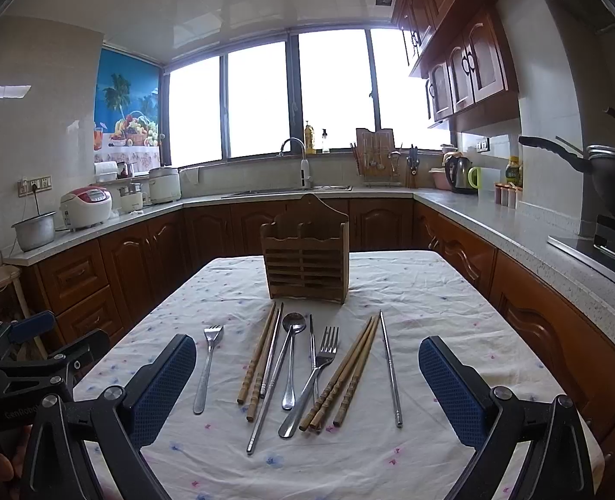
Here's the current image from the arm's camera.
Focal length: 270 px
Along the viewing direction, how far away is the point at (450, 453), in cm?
16.0
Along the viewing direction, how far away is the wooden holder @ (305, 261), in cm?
45.8
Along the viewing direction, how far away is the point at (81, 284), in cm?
84.3
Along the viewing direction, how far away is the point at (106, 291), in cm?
98.2
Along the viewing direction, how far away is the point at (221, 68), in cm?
195.3
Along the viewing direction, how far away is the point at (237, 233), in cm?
159.5
